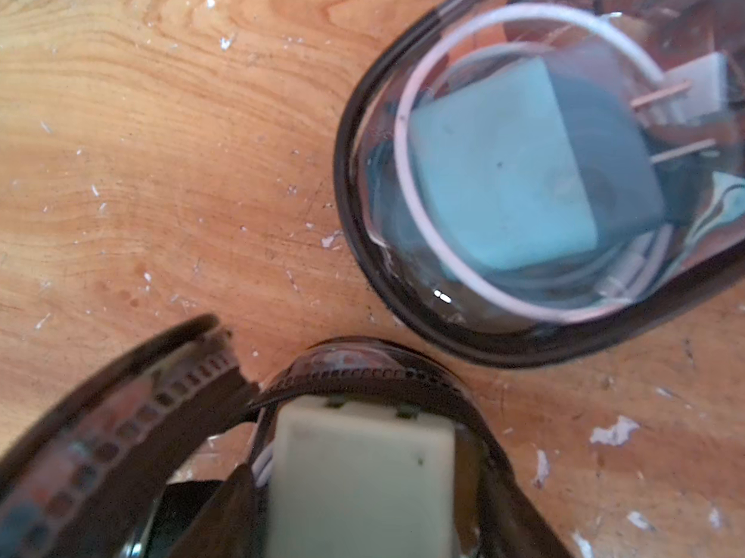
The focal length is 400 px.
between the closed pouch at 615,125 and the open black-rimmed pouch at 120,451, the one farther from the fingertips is the closed pouch.
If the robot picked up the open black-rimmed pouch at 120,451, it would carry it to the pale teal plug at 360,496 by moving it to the right in the frame.
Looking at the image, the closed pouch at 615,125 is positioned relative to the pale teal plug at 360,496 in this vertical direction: up.
